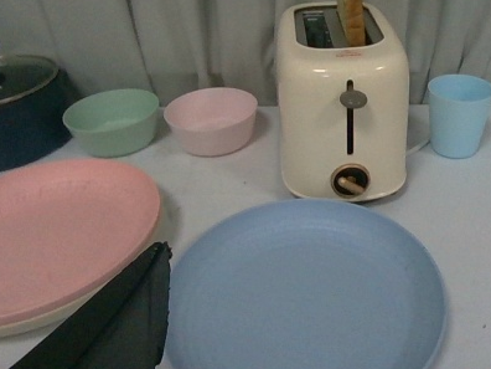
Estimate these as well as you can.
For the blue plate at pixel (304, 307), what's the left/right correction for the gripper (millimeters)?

15 mm to the left, approximately.

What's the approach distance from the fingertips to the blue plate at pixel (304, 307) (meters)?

Roughly 0.204 m.

